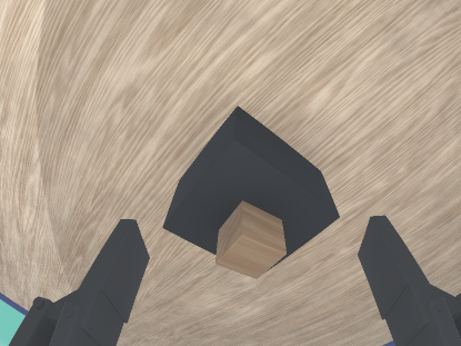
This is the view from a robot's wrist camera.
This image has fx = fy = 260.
Quick one: fingertip distance to the point at (338, 171)? I need it in mm. No need to be exact. Just the number. -> 170
Which is closer to the gripper's jaws: the block near (250, 241), or the box near (252, 181)? -> block
Along the gripper's pointing direction, would the point at (263, 119) lie beyond a 55 mm advance? Reply YES or NO. -> YES
Sideways adjustment for the point at (263, 119)? I need it in mm. No need to be exact. Just the number. Count right as positive. -> 10
